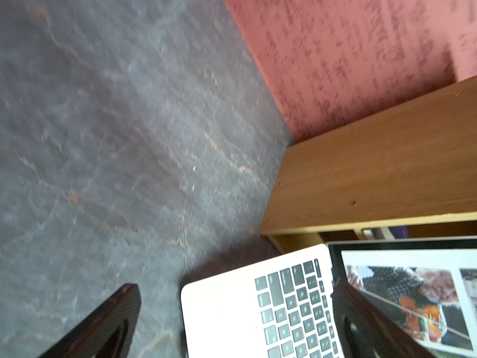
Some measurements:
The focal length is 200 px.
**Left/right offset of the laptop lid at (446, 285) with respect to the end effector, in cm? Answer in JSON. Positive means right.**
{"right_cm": 23.2}

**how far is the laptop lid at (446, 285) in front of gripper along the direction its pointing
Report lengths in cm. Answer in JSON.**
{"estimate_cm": 8.3}

